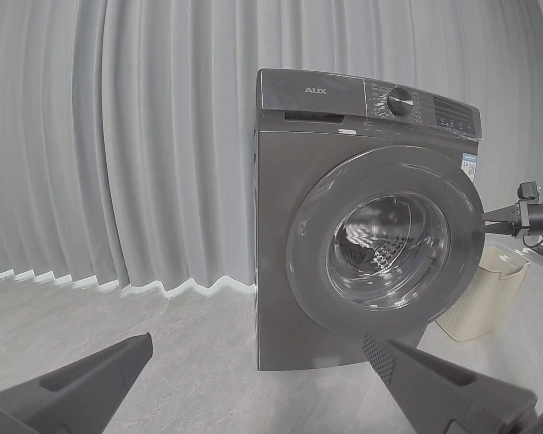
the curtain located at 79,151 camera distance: 781 mm
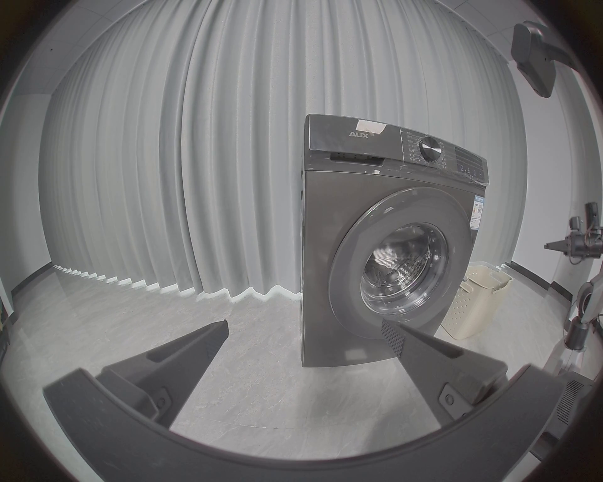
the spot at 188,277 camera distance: 970 mm
